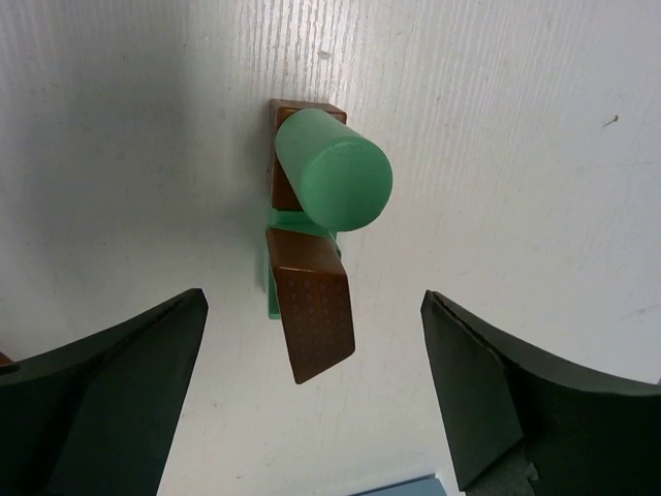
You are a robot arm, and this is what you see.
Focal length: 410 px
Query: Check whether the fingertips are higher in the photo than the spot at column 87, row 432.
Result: yes
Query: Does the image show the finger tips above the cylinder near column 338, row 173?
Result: no
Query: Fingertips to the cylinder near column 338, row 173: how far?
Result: 52 millimetres
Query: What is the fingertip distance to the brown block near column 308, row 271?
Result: 22 millimetres
